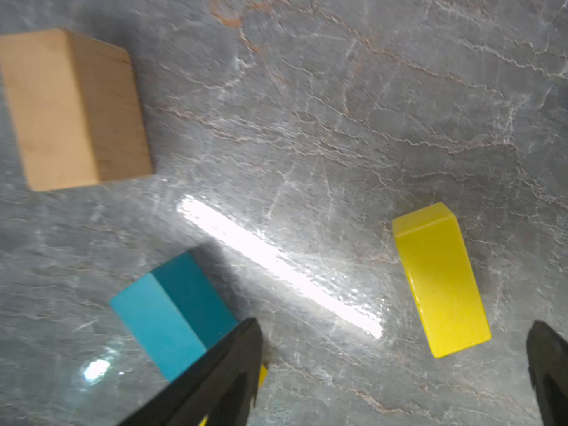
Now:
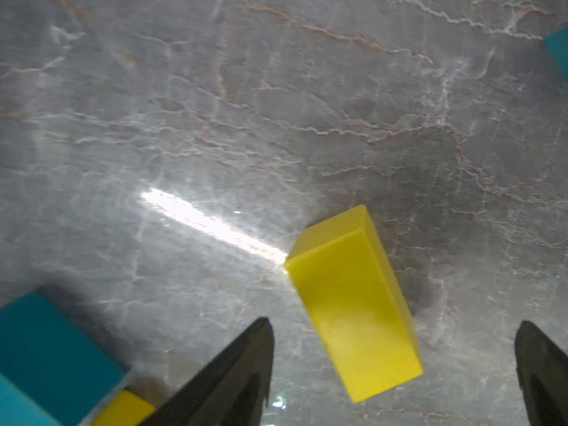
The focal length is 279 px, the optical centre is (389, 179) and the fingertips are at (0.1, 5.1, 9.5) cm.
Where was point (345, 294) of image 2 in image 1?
[436, 265]
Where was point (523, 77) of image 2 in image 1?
out of view
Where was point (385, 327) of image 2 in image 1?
[465, 298]
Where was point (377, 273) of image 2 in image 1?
[463, 252]
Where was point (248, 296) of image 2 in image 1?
[343, 270]
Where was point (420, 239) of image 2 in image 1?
[483, 234]
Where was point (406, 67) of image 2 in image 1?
[482, 98]
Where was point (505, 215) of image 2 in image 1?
[554, 219]
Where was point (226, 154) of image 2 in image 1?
[342, 155]
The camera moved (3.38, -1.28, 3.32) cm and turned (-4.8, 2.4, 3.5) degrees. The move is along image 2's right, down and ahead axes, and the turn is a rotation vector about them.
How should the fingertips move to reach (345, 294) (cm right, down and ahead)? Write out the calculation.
Match in image 1: (436, 265)
Lens distortion: small
Corrected for the turn = (436, 265) rotated by (4.8, -2.4, -3.5) degrees = (427, 237)
Parallax in x = 427 - 345 = 82 px
Pixels from centre = 427 - 389 = 38 px
Depth = (focal length × move right - pixels from centre × move ahead) / parallax = (279 × 3.38 - 38 × 3.32) / 82 = (943.02 - 126.16) / 82 = 816.86 / 82 = 10.0 cm
Right of the camera ≈ -1.6 cm
Down from the camera ≈ 3.9 cm
Offset = (right, down, depth) - fingertips = (-1.6, 3.9, 10.0) - (0.1, 5.1, 9.5) = (-1.7, -1.2, 0.5) cm
If I closed now, would that point be between the fingertips? maybe
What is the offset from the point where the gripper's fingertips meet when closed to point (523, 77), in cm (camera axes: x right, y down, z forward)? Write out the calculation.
Match in image 1: out of view, so can't triangulate
Depth by eye ≈ 11.8 cm
Right of the camera ≈ 5.7 cm
Down from the camera ≈ -4.0 cm
Offset = (right, down, depth) - fingertips = (5.7, -4.0, 11.8) - (0.1, 5.1, 9.5) = (5.6, -9.1, 2.3) cm
If I closed now, would that point be between the fingertips? no
